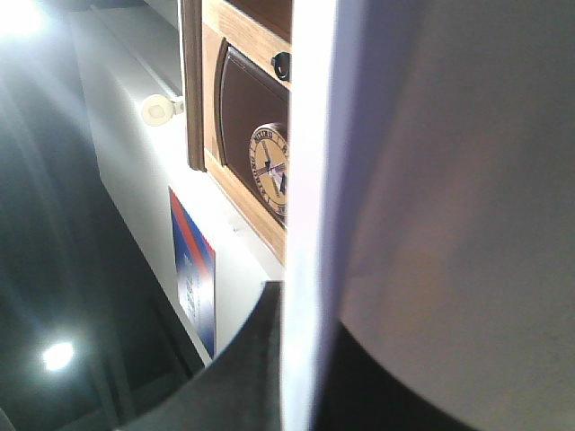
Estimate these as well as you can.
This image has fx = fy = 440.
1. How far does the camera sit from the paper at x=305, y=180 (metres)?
0.091 m
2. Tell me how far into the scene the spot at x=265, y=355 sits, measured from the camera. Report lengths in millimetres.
80 mm
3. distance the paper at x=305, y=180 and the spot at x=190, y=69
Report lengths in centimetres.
93.3 cm
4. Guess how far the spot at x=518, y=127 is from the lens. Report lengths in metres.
0.372 m
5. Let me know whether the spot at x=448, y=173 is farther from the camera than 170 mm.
Yes
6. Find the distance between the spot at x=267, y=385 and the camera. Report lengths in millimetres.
70 mm
